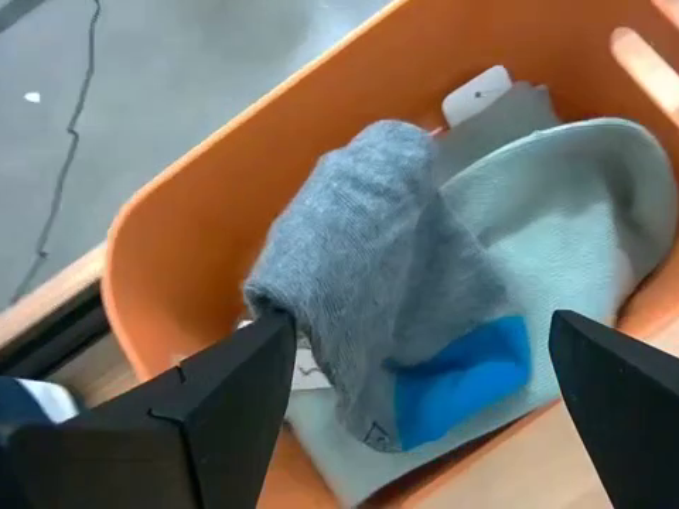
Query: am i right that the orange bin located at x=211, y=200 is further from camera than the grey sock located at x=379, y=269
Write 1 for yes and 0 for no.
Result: 1
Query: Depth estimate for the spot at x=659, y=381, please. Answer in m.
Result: 0.066 meters.
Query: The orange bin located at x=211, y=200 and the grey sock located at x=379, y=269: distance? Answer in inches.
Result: 2.9 inches.
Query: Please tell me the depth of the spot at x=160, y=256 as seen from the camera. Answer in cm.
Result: 16.5 centimeters.
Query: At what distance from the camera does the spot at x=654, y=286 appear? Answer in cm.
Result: 16.0 centimeters.
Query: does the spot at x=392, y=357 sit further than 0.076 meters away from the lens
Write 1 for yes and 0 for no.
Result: 1
